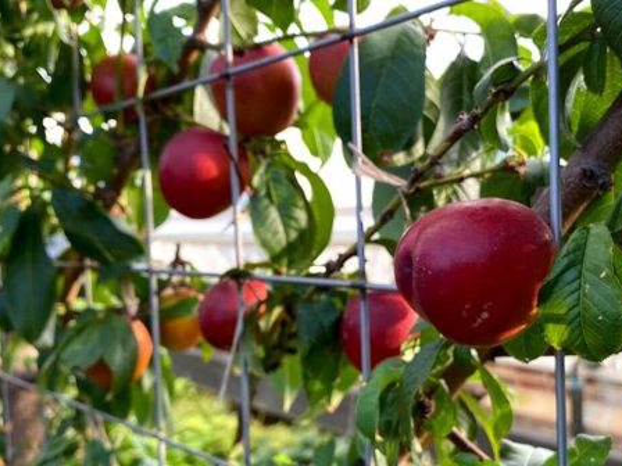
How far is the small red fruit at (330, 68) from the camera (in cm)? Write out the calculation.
Edges: (345, 40), (323, 102)
Real size ~ 5.2 cm
Apparent size = sqrt((345 - 323)**2 + (102 - 40)**2) = 66 px
Focal length ~ 910 px
Distance = focal length * real size / apparent size = 910 * 5.2 / 66 = 71.7 cm
